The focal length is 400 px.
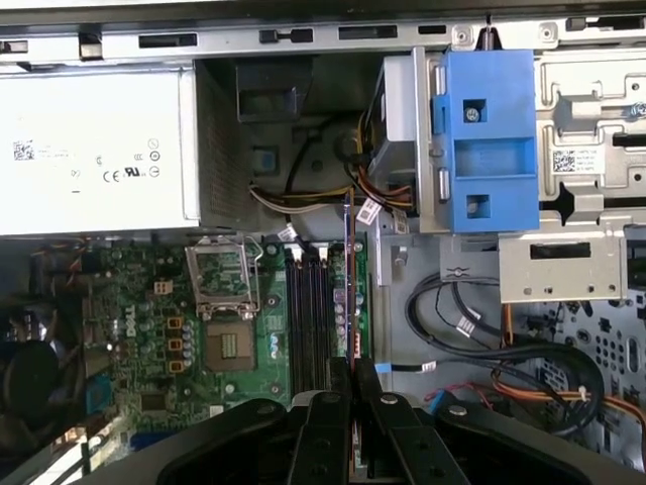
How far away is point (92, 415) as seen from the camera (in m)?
0.33

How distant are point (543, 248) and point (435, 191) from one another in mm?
58

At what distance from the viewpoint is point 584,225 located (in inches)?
7.41

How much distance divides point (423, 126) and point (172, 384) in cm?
29.2

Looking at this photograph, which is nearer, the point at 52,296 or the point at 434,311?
the point at 52,296

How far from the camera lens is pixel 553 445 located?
3.50 inches

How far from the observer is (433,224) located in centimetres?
19.0

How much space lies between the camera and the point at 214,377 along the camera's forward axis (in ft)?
1.11

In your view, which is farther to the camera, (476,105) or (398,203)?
(398,203)

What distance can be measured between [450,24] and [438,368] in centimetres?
27.1

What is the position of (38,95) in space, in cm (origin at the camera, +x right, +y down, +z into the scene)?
(-13.9, -7.4, 19.3)

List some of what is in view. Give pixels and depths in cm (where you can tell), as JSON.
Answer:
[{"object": "ram", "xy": [350, 274]}, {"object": "motherboard", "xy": [243, 323], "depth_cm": 33.5}]

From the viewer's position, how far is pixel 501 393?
32.9 centimetres

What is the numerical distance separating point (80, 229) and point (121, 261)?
15.6cm

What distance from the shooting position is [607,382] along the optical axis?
0.854 ft

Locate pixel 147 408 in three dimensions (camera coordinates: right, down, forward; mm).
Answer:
(-151, 139, 340)

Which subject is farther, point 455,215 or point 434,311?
point 434,311

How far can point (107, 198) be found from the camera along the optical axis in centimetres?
19.3
